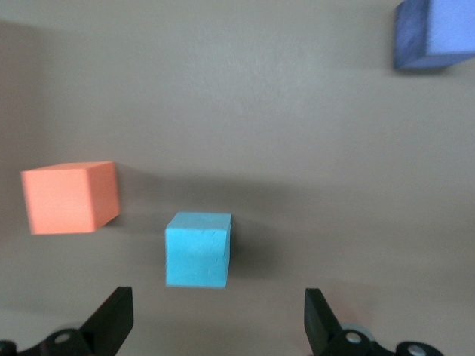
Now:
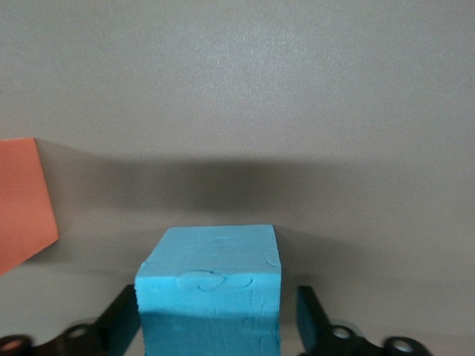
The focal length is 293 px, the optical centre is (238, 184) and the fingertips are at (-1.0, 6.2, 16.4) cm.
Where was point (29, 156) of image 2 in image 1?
[111, 171]
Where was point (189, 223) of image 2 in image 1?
[189, 210]
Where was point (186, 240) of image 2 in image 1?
[187, 217]
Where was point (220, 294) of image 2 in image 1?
[201, 238]
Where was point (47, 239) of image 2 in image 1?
[116, 213]
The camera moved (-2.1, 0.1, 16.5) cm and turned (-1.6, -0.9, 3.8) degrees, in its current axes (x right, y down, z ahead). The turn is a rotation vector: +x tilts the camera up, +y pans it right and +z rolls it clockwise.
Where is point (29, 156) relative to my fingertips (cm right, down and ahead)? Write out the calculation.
In image 1: (111, 171)
Lens distortion: small
Without the rotation = (111, 171) rotated by (1.6, 0.9, -3.8) degrees = (115, 171)
Disparity in x = 115 - 29 = 86 px
Pixels from centre = 115 - 238 = -123 px
Depth = (focal length * move right - pixels from centre * move ahead) / disparity = (293 * (-2.1) - (-123) * 16.5) / 86 = (-615.3 - (-2029.5)) / 86 = 1414.2 / 86 = 16.4 cm
Right of the camera = (x - centre x) * depth / focal length = (29 - 238) * 16.4 / 293 = -11.7 cm
Down from the camera = (y - centre y) * depth / focal length = (156 - 184) * 16.4 / 293 = -1.6 cm
From the fingertips = (right, down, depth) - fingertips = (-11.7, -1.6, 16.4) - (-1.0, 6.2, 16.4) = (-10.7, -7.8, 0.0) cm
Is that point where the fingertips would close? no
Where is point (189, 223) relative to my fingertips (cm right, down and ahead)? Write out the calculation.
In image 1: (189, 210)
Lens distortion: small
Without the rotation = (189, 210) rotated by (1.6, 0.9, -3.8) degrees = (195, 205)
Disparity in y = 205 - 223 = -18 px
Pixels from centre = 205 - 184 = 21 px
Depth = (focal length * move down - pixels from centre * move ahead) / disparity = (293 * 0.1 - 21 * 16.5) / (-18) = (29.3 - 346.5) / (-18) = -317.2 / (-18) = 17.6 cm
Right of the camera = (x - centre x) * depth / focal length = (189 - 238) * 17.6 / 293 = -2.9 cm
Down from the camera = (y - centre y) * depth / focal length = (223 - 184) * 17.6 / 293 = 2.3 cm
From the fingertips = (right, down, depth) - fingertips = (-2.9, 2.3, 17.6) - (-1.0, 6.2, 16.4) = (-1.9, -3.9, 1.2) cm
Is that point where the fingertips would close? no
